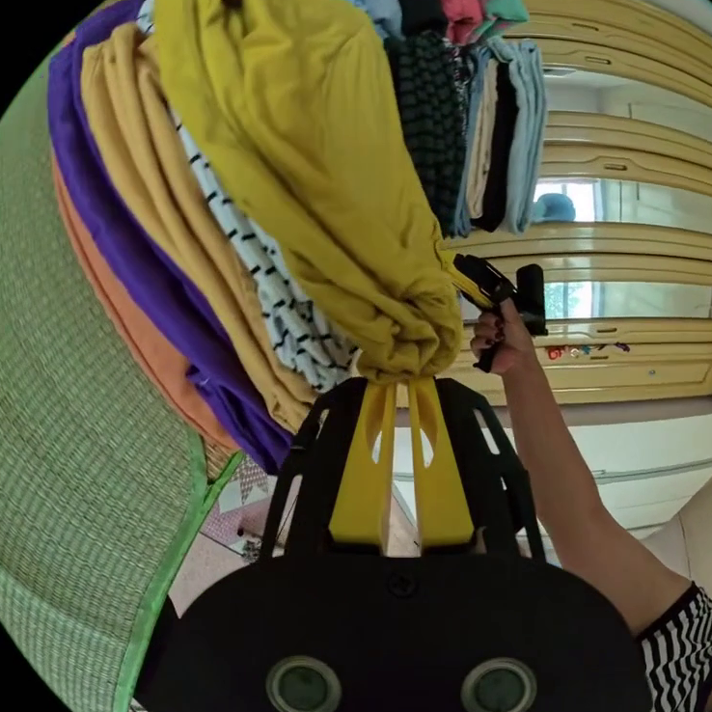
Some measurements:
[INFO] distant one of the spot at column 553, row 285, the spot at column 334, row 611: the spot at column 553, row 285
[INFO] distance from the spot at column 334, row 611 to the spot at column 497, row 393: 1.098 m
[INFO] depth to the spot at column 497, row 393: 0.977 m
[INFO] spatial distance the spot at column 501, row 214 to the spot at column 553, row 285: 0.492 m
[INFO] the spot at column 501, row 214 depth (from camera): 0.364 m
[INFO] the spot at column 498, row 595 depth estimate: 0.036 m
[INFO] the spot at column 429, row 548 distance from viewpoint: 0.056 m
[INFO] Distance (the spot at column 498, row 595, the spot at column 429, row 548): 0.022 m
